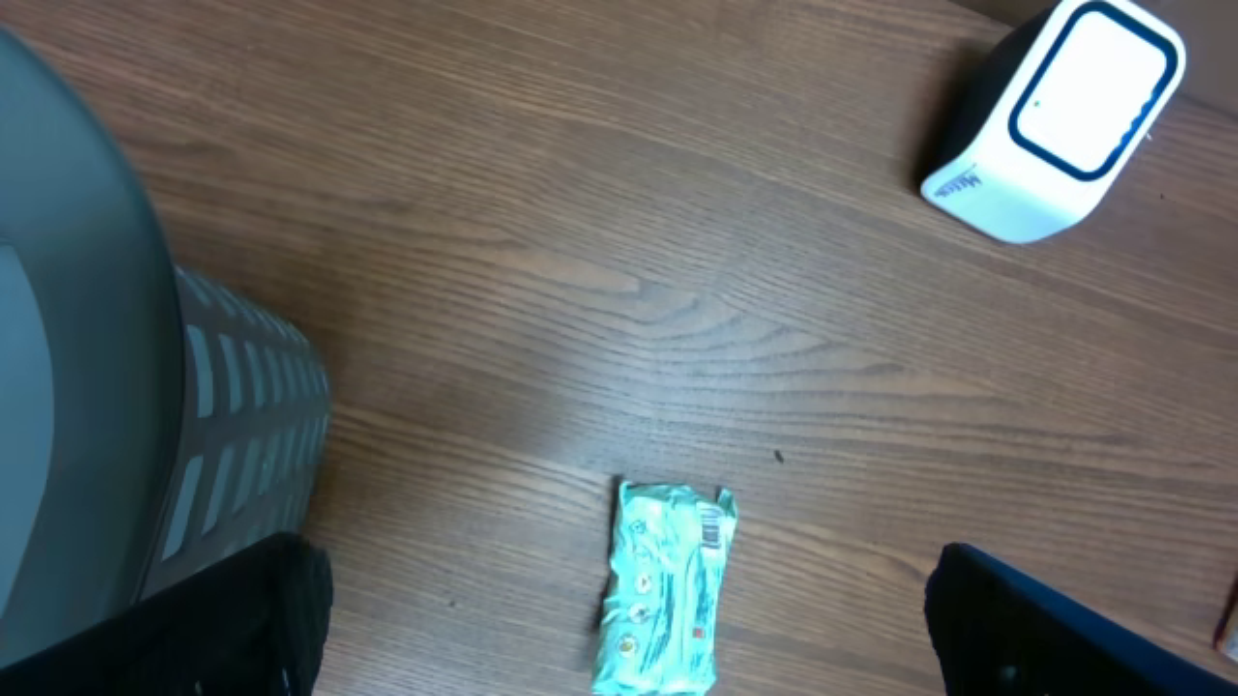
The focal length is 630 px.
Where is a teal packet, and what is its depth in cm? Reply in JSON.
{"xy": [672, 524], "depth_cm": 37.1}
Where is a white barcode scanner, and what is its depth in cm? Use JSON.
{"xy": [1080, 76], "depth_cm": 35.7}
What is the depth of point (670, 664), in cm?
35.7
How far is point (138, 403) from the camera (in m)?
0.11
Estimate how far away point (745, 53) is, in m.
0.41
